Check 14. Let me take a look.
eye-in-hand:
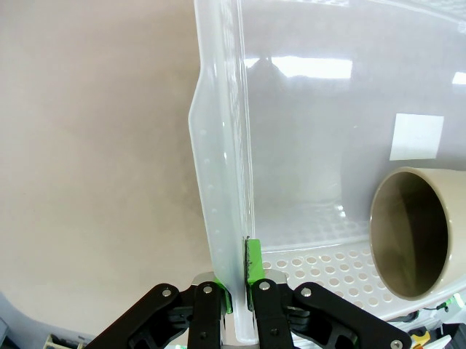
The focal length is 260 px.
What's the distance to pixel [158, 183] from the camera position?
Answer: 0.180 meters.
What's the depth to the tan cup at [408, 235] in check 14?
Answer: 0.178 meters.
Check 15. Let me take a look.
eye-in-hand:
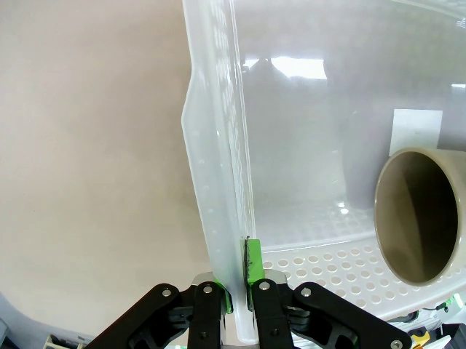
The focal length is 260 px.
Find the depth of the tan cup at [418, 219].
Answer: 0.172 meters.
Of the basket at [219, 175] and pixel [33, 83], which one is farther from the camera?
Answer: Pixel [33, 83].
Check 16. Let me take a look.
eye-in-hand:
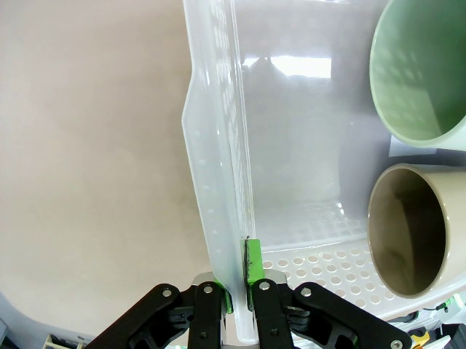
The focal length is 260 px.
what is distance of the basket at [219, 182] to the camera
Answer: 0.088 meters.
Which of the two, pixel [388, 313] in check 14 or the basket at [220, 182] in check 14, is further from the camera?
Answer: Pixel [388, 313] in check 14.
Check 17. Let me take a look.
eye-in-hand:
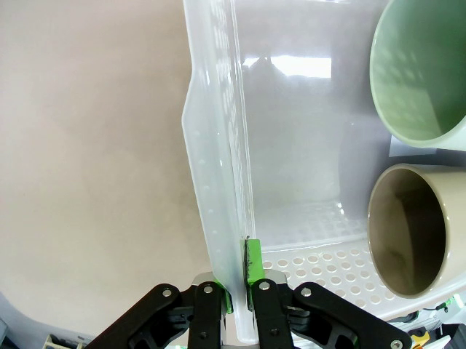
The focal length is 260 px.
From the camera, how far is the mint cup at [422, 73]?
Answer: 0.149 meters.
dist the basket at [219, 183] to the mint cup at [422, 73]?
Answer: 0.178 meters.
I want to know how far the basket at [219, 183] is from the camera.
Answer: 0.089 meters.
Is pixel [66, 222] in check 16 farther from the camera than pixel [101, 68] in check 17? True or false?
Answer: True.
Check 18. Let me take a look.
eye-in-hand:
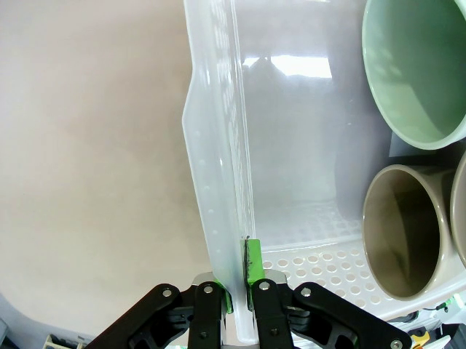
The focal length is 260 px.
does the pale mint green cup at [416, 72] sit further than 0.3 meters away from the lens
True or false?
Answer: False.
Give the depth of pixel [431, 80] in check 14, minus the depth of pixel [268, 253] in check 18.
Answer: -0.070 meters.
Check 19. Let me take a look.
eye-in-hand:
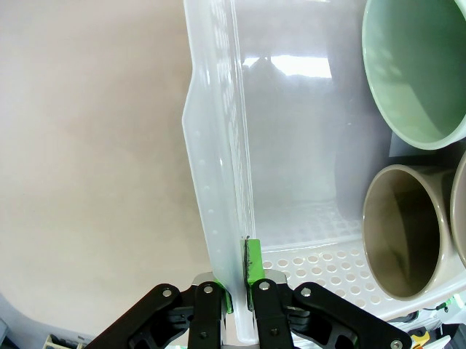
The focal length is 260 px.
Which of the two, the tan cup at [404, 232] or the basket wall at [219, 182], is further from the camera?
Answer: The tan cup.
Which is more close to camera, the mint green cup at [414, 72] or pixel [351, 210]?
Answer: The mint green cup at [414, 72].
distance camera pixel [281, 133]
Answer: 0.170 meters.
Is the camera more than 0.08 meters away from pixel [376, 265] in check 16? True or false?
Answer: True.
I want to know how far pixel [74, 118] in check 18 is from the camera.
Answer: 0.156 meters.
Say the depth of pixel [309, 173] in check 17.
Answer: 0.192 meters.
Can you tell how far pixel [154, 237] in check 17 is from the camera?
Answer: 0.204 meters.
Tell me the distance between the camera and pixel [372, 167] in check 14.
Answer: 0.173 meters.
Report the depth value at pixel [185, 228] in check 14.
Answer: 0.199 meters.
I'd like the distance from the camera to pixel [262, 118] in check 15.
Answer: 0.158 meters.
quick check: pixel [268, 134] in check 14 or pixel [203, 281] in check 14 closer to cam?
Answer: Pixel [203, 281] in check 14.
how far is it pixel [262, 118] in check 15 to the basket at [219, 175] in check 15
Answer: 0.081 meters.
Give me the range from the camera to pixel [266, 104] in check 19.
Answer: 0.161 meters.
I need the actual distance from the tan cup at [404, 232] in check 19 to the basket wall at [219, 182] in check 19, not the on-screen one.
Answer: 0.173 meters.
